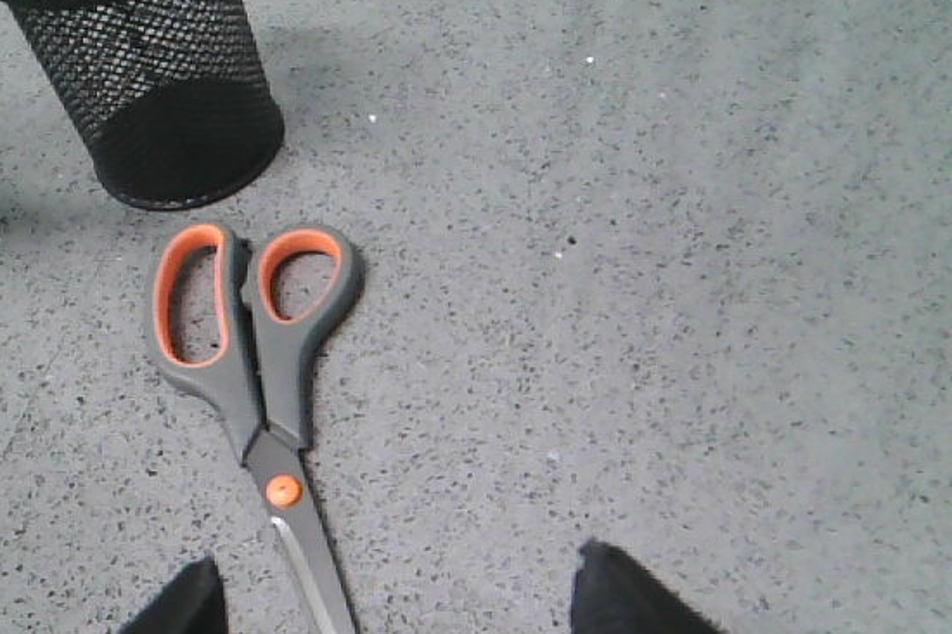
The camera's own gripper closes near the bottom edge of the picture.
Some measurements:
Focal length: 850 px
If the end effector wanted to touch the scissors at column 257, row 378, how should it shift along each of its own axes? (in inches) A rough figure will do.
Left 2 in, down 1 in, forward 7 in
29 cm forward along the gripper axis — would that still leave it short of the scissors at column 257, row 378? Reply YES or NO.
NO
